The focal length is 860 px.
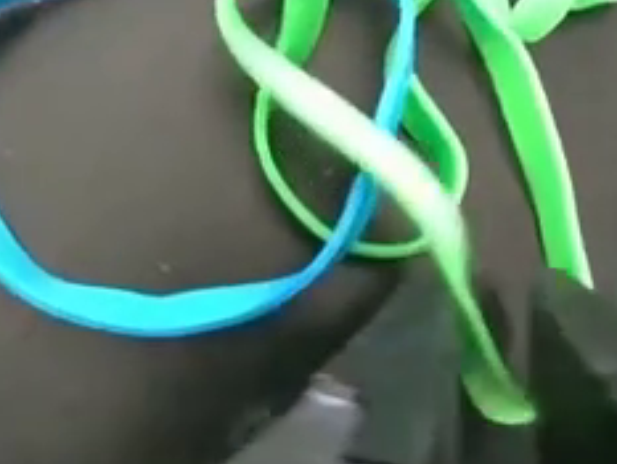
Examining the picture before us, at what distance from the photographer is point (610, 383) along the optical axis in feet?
0.239

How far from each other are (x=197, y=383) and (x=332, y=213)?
2.7 cm

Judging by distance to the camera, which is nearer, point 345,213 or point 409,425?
point 409,425

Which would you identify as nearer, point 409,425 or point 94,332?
point 409,425

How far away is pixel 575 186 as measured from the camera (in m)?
0.120

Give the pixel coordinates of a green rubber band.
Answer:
(483, 311)

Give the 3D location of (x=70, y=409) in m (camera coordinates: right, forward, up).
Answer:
(-0.029, 0.111, -0.022)

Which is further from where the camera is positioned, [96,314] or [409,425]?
[96,314]

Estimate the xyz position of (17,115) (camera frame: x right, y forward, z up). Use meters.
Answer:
(-0.037, 0.113, 0.015)

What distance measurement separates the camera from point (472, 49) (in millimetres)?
120

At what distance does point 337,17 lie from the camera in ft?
0.384

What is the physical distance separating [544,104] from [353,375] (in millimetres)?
54

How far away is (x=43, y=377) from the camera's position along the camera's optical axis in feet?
0.363

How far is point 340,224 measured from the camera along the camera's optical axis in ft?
0.362

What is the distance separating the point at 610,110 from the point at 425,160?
0.098 feet

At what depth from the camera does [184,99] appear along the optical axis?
4.54 inches

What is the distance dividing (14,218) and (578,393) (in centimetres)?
7.2

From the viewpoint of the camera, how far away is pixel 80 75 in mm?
114
